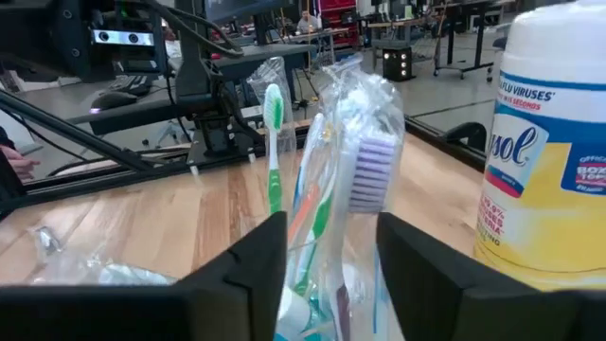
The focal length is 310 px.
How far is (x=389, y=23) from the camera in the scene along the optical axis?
209.36 inches

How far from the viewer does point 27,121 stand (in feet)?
1.725

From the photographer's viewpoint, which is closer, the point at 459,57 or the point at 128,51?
the point at 128,51

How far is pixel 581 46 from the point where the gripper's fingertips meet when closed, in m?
0.156

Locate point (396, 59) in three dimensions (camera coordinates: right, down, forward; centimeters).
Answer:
(146.1, -175.3, 478.7)

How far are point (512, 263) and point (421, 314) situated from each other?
192mm

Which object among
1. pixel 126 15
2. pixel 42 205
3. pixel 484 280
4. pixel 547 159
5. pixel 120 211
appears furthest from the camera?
pixel 42 205

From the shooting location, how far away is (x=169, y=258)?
35.7 centimetres

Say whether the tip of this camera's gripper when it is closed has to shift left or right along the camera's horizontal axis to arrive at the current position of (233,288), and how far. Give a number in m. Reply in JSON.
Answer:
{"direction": "left", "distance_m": 0.023}

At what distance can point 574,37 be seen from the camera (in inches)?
5.99

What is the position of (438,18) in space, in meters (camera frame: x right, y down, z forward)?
(2.201, -2.473, 4.933)

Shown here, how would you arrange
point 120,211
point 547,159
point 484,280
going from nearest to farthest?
1. point 484,280
2. point 547,159
3. point 120,211

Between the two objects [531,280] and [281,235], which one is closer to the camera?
[281,235]

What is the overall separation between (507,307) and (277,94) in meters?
0.178

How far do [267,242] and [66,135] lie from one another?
1.886 feet

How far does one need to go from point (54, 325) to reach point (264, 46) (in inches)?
55.31

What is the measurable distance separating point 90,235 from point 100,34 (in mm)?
308

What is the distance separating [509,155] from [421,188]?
22.8 cm

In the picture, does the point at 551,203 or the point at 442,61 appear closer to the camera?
the point at 551,203

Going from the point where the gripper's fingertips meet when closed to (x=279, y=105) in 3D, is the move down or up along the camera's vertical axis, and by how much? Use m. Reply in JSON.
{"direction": "up", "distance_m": 0.062}

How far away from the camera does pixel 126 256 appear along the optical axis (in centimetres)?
37.1

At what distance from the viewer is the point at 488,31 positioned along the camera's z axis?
4823mm

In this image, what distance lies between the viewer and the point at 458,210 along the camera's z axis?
366 millimetres

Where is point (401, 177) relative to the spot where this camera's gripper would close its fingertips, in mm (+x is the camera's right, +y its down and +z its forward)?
(137, -9, 348)

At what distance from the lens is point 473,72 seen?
187.34 inches

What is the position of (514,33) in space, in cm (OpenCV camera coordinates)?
(13.1, -8.6, 18.9)

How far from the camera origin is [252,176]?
52.4cm
